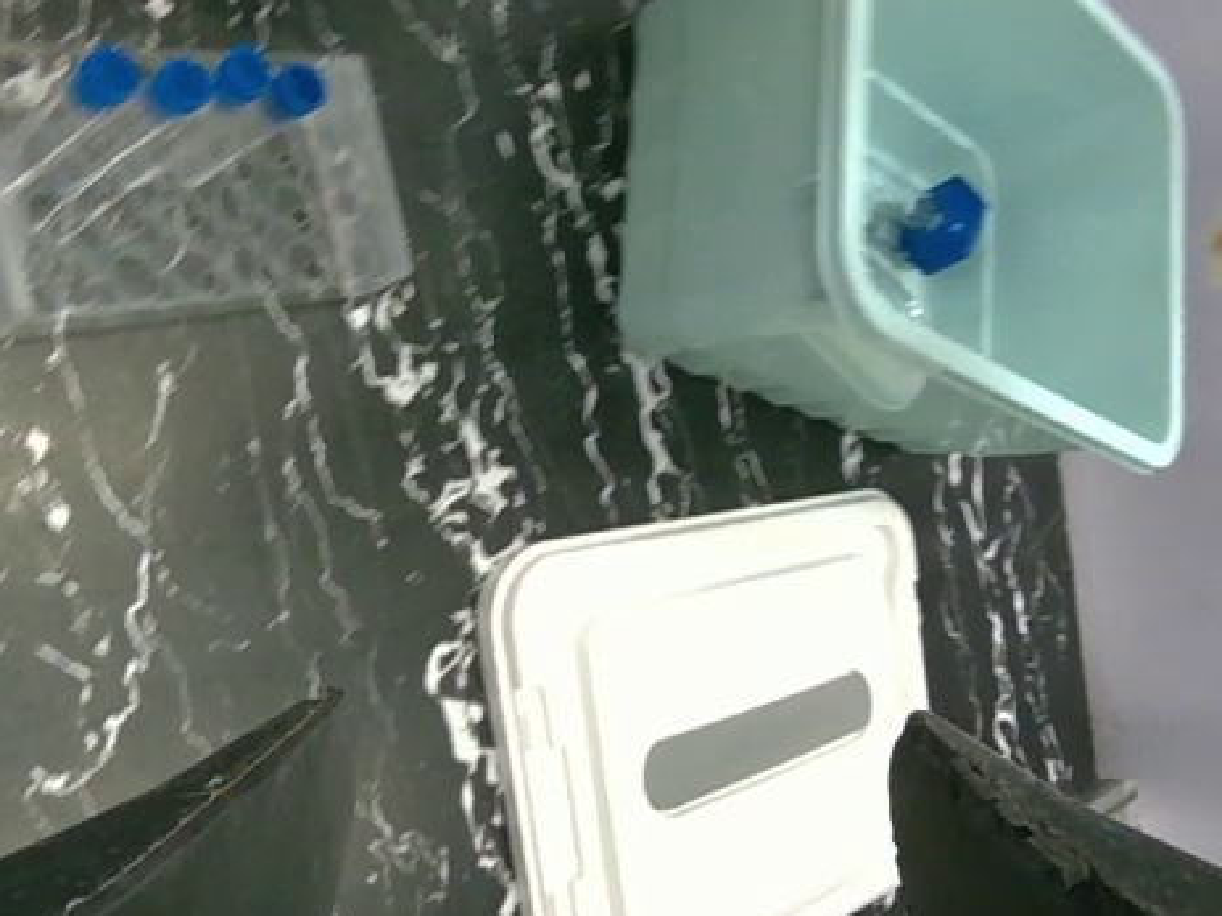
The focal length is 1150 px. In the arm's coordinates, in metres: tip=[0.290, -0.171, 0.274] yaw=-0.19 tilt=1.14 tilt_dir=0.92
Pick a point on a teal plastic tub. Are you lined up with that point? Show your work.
Teal plastic tub: at (864, 64)
Going straight down, the gripper lands at: (6, 685)
Gap right in the picture ≈ 0.221 m
Gap up in the picture ≈ 0.216 m
Picture right, in the arm's axes = (cos(yaw), sin(yaw)) = (cos(-0.19), sin(-0.19)) = (0.982, -0.189)
Picture up, in the arm's axes = (-sin(yaw), cos(yaw)) = (0.189, 0.982)
Move = gap right · picture right + gap up · picture up = 0.221 · (0.982, -0.189) + 0.216 · (0.189, 0.982) = (0.258, 0.170) m
New position = tip + move = (0.290, -0.171) + (0.258, 0.170) = (0.548, -0.001) m
Length of the move = √(0.258² + 0.170²) = 0.309 m
Lined up (within 0.02 m)? 0.309 ≥ 0.02, so no
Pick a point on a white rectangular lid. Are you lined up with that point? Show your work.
White rectangular lid: at (703, 645)
Going straight down, the gripper lands at: (6, 685)
Gap right in the picture ≈ 0.285 m
Gap up in the picture ≈ 0.016 m
Picture right, in the arm's axes = (cos(yaw), sin(yaw)) = (cos(-0.19), sin(-0.19)) = (0.982, -0.189)
Picture up, in the arm's axes = (-sin(yaw), cos(yaw)) = (0.189, 0.982)
Move = gap right · picture right + gap up · picture up = 0.285 · (0.982, -0.189) + 0.016 · (0.189, 0.982) = (0.283, -0.038) m
New position = tip + move = (0.290, -0.171) + (0.283, -0.038) = (0.573, -0.209) m
Length of the move = √(0.283² + (-0.038)²) = 0.286 m
Lined up (within 0.02 m)? 0.286 ≥ 0.02, so no
